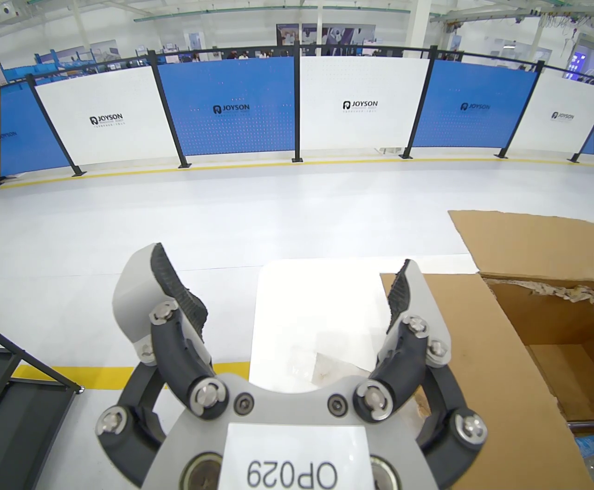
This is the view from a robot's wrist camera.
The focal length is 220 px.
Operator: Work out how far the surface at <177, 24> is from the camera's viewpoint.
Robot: Around 4.35 m
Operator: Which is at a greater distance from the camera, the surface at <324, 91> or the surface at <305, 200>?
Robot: The surface at <324, 91>
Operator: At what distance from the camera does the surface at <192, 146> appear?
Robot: Around 2.63 m
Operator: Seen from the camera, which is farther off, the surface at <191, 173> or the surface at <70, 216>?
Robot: The surface at <191, 173>
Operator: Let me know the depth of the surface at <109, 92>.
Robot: Around 2.20 m
